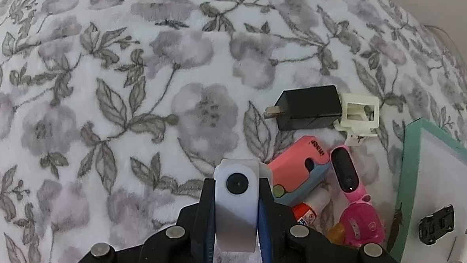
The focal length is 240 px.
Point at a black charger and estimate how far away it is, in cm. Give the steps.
Position in the image: (314, 107)
Edge pixels: (263, 113), (341, 104)
Apparent span = sqrt((341 - 263)^2 + (113 - 104)^2) = 79 px
Actual span ≈ 7.1 cm
Distance = focal length * actual span / apparent span = 240 * 7.1 / 79 = 21.6 cm
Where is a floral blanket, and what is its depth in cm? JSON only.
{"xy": [120, 53], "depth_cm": 23.2}
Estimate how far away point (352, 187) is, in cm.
18.0
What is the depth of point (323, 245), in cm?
6.9
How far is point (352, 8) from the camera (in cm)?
31.4
